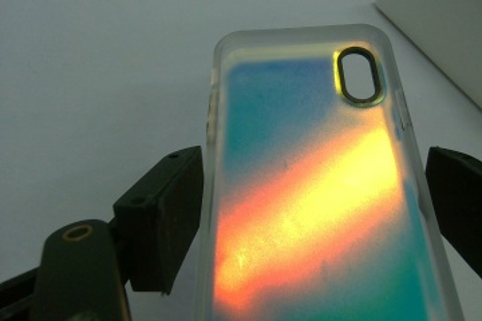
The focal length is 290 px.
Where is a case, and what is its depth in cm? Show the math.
Pixel: (308, 187)
Edges: (205, 172), (422, 172)
Span in the image = 422 − 205 = 217 px
Actual span ≈ 6.5 cm
Depth = focal length × actual span / span in the image = 290 × 6.5 / 217 = 8.7 cm
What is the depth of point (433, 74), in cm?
31.9
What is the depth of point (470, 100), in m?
0.32
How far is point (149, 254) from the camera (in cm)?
6.8
